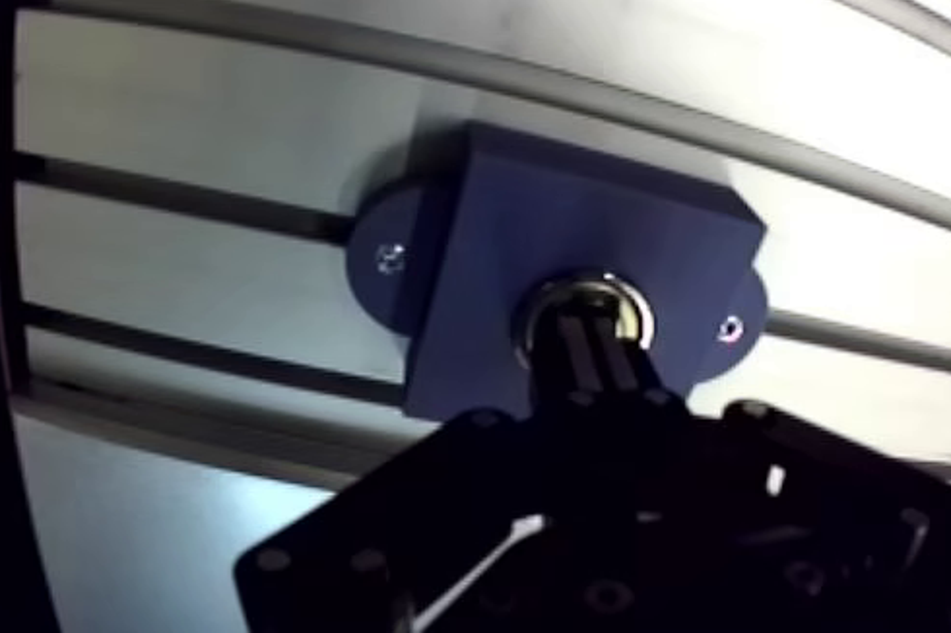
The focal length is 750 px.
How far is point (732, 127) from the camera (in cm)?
18.8
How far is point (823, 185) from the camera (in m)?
0.19
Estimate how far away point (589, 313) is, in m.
0.17
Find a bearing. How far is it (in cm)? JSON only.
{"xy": [554, 299], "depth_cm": 17.4}
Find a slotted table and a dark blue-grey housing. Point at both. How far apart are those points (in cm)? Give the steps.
Slotted table: at (216, 98), depth ≈ 17.7 cm
Dark blue-grey housing: at (507, 233), depth ≈ 16.9 cm
Difference in the image plane ≈ 8.0 cm
Depth difference = 17.7 − 16.9 = 0.8 cm
Total distance = √(difference in the image plane² + depth difference²) = √(8.0² + 0.8²) = 8.0 cm
